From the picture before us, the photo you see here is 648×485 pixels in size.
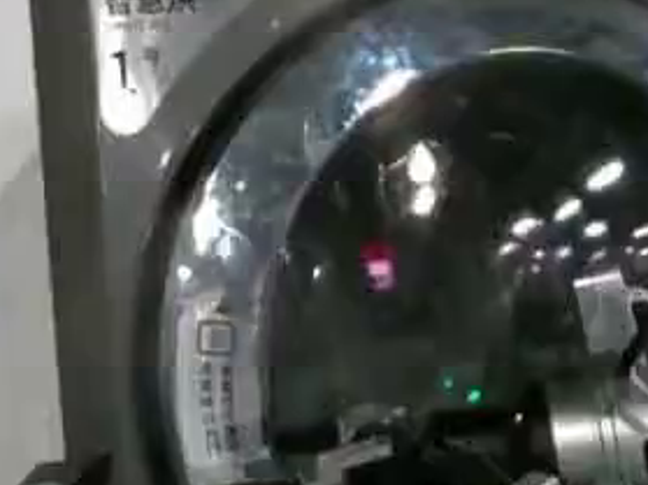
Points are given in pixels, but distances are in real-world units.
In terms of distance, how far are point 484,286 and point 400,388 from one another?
0.105 metres

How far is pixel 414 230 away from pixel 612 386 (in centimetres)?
23.4

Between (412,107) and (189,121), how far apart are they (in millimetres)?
169

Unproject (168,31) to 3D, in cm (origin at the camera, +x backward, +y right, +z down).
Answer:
(-54.6, -11.2, -15.0)

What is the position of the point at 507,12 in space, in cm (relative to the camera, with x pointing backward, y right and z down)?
(-60.3, 13.6, -17.3)

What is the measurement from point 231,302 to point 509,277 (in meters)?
0.229

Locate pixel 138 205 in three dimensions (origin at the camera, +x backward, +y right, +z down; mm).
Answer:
(-535, -132, -26)

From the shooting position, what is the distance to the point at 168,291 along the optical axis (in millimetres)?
525

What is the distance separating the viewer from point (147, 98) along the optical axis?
0.541m

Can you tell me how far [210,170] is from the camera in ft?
1.773

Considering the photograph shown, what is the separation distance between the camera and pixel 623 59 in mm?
628

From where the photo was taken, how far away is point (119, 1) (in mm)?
540

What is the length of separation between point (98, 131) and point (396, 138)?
0.220m

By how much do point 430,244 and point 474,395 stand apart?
0.122 metres

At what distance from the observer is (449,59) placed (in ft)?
1.946

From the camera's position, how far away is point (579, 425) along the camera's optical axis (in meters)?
0.390

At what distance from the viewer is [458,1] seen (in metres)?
0.591

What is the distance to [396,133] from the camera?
1.937 ft
